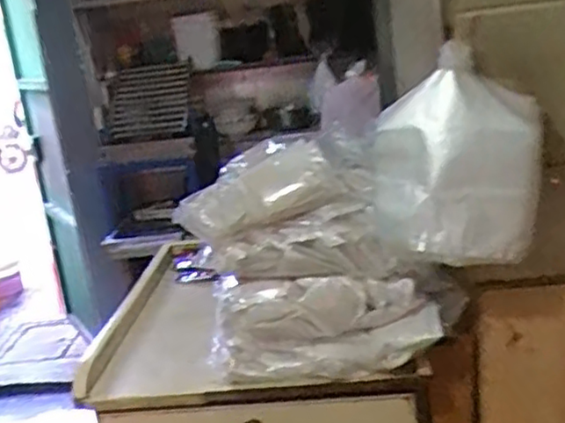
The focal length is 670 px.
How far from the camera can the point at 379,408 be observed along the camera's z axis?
0.931 meters

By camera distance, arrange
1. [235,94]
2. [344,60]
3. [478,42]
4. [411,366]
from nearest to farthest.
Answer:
[478,42]
[411,366]
[344,60]
[235,94]

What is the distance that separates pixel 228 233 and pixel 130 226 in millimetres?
1725

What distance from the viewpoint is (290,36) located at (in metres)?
2.457

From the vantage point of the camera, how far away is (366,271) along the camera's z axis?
90.1 cm

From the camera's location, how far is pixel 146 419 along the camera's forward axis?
0.949m

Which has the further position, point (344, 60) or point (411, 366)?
point (344, 60)

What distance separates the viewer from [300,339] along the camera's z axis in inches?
36.95

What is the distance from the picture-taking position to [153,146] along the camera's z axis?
2.532 meters

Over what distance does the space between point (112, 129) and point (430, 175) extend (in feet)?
6.289

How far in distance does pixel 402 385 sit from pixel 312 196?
286 millimetres

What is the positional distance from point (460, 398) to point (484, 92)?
447mm

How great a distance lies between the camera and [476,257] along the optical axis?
2.675 ft

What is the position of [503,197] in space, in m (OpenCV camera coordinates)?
(0.263, -0.017, 0.806)

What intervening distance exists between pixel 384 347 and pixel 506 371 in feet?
0.626

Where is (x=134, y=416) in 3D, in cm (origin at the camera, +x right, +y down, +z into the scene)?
(-21.0, 29.0, 95.1)

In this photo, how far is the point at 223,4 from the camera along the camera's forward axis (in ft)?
7.650

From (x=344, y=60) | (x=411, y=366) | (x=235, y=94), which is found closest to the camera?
(x=411, y=366)

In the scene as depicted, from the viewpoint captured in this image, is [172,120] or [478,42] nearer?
[478,42]

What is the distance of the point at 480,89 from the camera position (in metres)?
0.793

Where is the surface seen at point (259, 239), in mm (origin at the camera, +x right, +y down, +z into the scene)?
(-32, 38, 928)

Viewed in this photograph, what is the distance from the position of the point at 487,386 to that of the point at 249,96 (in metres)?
1.890
